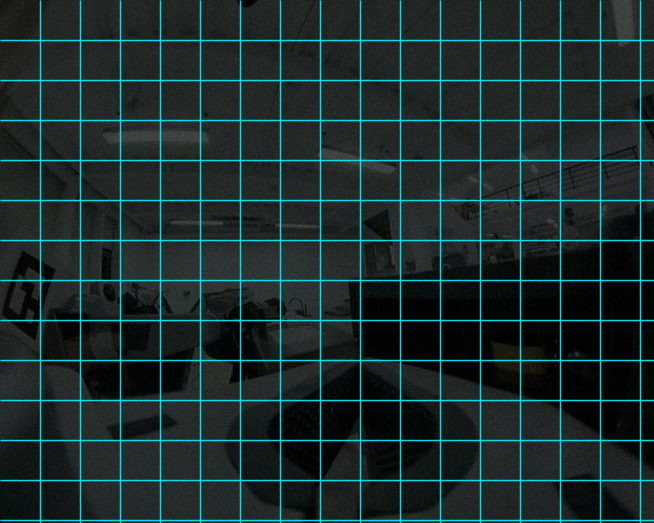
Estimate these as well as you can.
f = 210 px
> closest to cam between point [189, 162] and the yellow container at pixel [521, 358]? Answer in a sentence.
The yellow container at pixel [521, 358] is closer to the camera.
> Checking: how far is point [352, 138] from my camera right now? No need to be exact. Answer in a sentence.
That's 2.6 m.
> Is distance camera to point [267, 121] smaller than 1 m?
No.
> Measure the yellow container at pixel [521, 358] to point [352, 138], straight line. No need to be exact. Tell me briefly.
roughly 3.0 m
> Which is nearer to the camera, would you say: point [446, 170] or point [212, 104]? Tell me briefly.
point [212, 104]
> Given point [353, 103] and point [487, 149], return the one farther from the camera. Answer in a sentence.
Point [487, 149] is the farther one.
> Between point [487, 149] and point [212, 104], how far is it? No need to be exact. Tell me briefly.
Around 3.8 m, point to point.
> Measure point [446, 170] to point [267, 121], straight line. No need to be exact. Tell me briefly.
Around 3.1 m.
